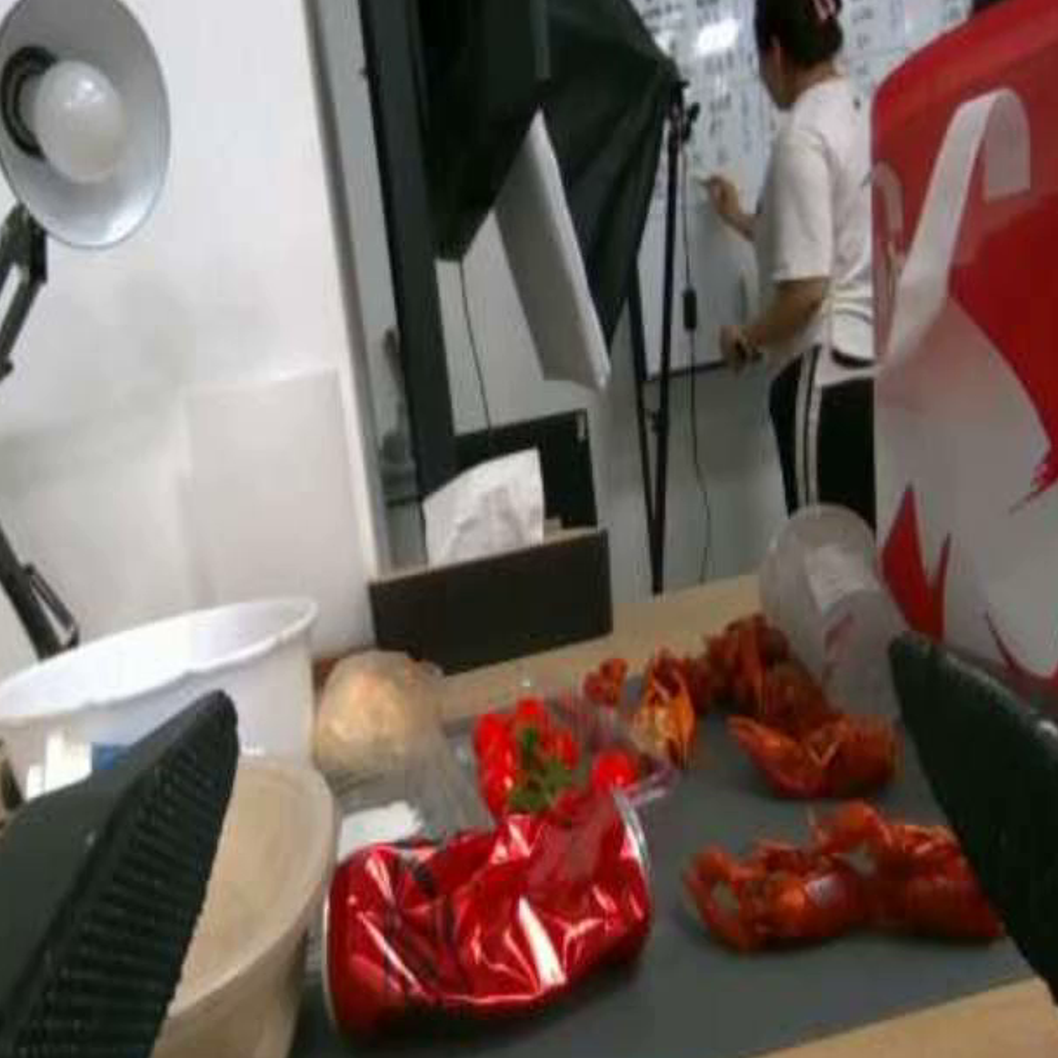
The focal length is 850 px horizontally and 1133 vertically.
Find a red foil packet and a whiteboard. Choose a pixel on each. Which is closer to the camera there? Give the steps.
Red foil packet: at (473, 926), depth ≈ 33.7 cm
Whiteboard: at (733, 119), depth ≈ 252.3 cm
Depths: 33.7 < 252.3
Closer: red foil packet
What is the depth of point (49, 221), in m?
0.536
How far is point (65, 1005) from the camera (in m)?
0.078
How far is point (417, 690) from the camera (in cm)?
59.1
